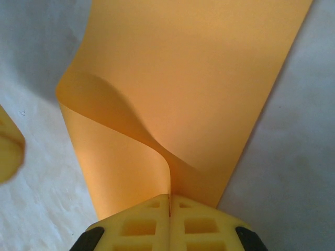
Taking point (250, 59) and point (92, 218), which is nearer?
point (250, 59)

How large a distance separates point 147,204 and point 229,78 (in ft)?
0.19

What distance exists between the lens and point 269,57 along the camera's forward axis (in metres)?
0.07

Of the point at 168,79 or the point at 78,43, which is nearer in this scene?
the point at 168,79

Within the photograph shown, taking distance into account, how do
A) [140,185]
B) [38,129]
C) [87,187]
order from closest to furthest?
[140,185] → [87,187] → [38,129]

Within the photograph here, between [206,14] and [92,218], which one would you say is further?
[92,218]

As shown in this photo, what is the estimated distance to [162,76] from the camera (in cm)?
8.8

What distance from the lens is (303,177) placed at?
0.223 feet

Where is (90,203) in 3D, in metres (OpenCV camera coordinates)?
(-0.047, 0.045, 0.123)

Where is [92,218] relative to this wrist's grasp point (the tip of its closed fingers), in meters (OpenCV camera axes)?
(-0.046, 0.019, 0.030)

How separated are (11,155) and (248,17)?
3.88 inches

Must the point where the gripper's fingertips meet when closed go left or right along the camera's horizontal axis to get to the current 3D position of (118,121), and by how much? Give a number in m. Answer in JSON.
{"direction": "left", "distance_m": 0.024}

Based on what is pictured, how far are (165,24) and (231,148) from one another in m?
0.06

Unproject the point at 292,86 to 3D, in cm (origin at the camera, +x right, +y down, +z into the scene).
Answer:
(4.1, -1.4, 6.7)

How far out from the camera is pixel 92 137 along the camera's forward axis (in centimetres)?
11.0

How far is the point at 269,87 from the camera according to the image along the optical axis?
7.0 centimetres

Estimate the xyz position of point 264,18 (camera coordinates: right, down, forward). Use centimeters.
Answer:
(3.3, -3.7, 6.9)

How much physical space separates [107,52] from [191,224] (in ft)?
0.28

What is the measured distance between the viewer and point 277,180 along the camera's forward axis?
0.07 meters

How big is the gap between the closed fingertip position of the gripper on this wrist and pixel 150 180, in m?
0.01

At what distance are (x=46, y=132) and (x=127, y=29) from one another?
92 millimetres

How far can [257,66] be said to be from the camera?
7.1 centimetres

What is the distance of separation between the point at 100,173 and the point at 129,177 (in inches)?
0.74

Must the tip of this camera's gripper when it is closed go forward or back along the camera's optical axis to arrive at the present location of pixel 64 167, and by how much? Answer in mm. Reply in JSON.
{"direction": "forward", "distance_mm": 39}

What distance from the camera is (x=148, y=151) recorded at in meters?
0.09

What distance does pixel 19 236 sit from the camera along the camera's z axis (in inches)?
6.82

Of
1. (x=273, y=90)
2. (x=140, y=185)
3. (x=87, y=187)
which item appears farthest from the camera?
(x=87, y=187)
